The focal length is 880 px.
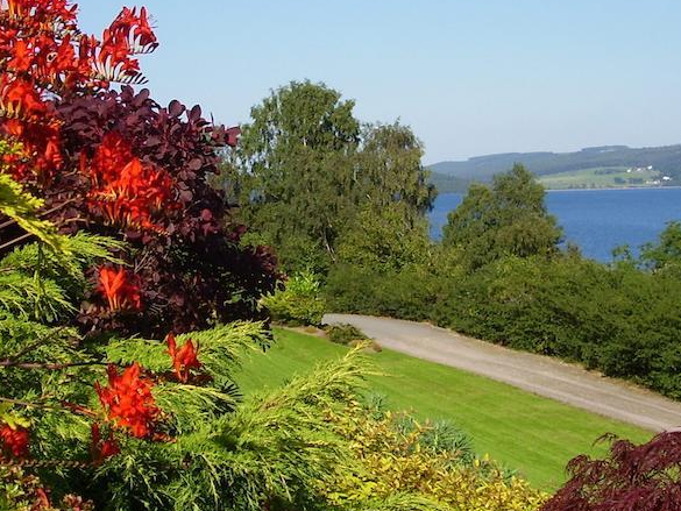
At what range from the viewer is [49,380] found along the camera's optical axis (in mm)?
4081

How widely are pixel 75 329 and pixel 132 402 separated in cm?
147

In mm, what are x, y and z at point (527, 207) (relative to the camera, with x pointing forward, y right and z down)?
(40912, 8675, -2244)

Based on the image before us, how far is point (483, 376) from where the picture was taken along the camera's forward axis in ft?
66.0

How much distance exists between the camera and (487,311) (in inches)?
998

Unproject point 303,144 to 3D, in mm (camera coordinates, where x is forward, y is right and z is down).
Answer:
(43580, -1876, -5544)

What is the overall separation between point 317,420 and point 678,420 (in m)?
14.5

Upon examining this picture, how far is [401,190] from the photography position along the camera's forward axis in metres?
42.1

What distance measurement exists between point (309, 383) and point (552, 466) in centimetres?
992

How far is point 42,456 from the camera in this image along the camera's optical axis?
4.07 m

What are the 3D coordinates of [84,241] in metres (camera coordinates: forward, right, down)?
(3.56, -1.05, -0.06)

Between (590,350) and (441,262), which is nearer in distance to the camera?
(590,350)

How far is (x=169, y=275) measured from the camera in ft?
17.2

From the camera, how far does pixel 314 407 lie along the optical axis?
173 inches

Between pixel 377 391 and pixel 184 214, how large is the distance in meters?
10.6

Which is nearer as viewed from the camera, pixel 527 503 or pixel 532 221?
pixel 527 503

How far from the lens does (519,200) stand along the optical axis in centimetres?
4104

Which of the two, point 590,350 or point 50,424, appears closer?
point 50,424

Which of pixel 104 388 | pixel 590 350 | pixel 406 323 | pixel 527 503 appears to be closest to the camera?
pixel 104 388

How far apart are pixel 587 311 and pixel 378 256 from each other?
16.0 meters

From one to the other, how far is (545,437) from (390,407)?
2.67 metres

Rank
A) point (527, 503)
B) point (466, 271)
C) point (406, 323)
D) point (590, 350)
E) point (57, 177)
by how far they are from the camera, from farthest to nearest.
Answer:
point (466, 271) → point (406, 323) → point (590, 350) → point (527, 503) → point (57, 177)

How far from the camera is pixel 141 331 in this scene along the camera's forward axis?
521 cm
